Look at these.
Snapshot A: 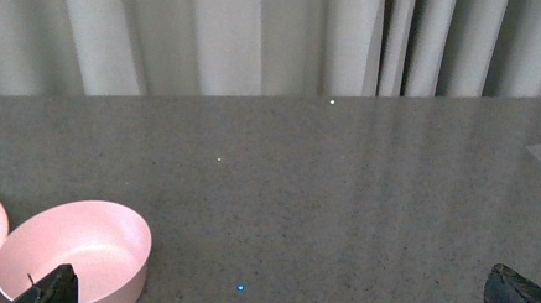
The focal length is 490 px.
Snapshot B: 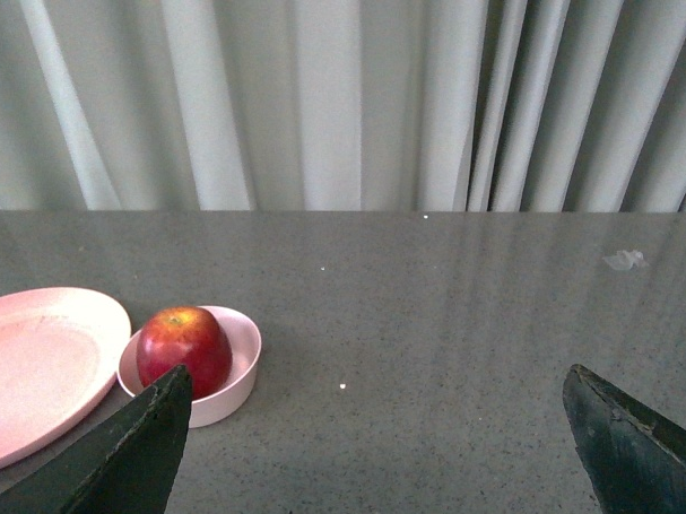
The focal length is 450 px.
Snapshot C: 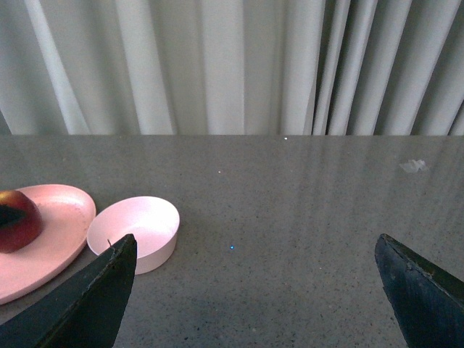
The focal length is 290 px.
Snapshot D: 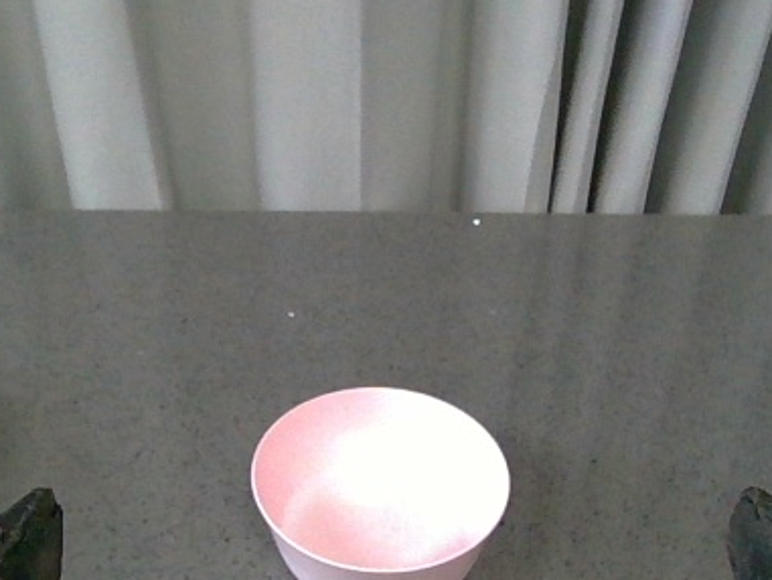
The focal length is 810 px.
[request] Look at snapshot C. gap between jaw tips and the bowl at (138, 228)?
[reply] 368 mm
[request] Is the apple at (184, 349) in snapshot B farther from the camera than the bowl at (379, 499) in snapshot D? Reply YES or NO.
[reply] NO
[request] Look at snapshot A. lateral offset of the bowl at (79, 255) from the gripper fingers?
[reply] Left by 150 mm
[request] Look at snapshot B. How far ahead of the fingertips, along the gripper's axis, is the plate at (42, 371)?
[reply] 239 mm
